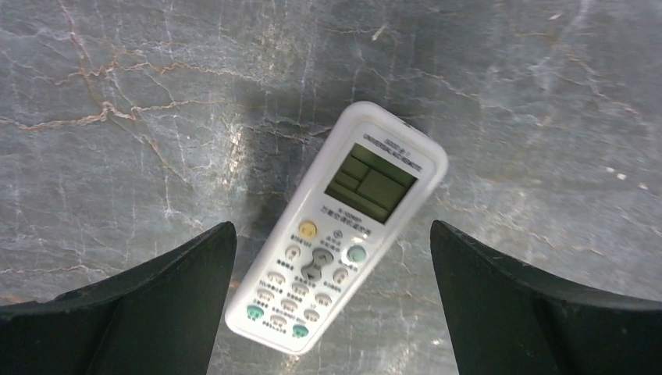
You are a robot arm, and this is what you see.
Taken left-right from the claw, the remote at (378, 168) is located 2 centimeters to the right.
